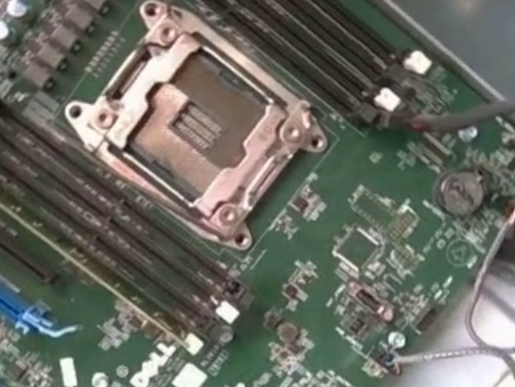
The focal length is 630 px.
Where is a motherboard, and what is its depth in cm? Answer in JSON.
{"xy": [103, 234], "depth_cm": 28.7}
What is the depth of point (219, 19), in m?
0.280
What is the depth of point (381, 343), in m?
0.299
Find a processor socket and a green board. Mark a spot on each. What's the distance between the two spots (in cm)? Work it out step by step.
Processor socket: pixel (192, 122), depth ≈ 28.4 cm
Green board: pixel (352, 218), depth ≈ 29.2 cm
Difference across the image ≈ 8.5 cm
Depth difference = 29.2 − 28.4 = 0.8 cm
Total distance = √(difference across the image² + depth difference²) = √(8.5² + 0.8²) = 8.5 cm
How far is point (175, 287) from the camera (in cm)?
29.1
